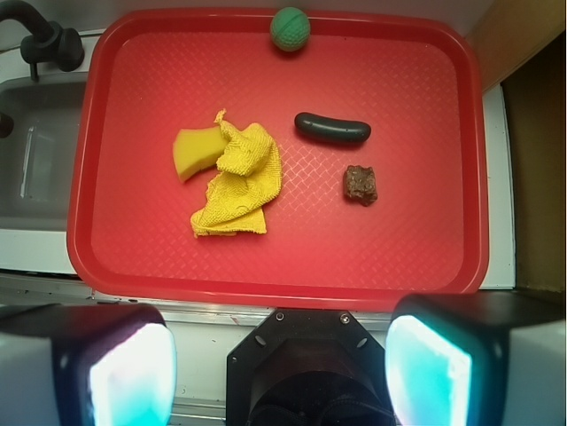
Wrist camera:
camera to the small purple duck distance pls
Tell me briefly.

I'd need a view that shows the small purple duck, and this one doesn't.

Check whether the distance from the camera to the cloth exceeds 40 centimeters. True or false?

false

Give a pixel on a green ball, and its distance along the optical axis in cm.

<291, 28>, 27.8 centimeters

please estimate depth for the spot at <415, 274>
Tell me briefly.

The range from the camera to the spot at <415, 274> is 28.1 centimeters.

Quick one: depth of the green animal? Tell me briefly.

I don't see the green animal anywhere in the frame.

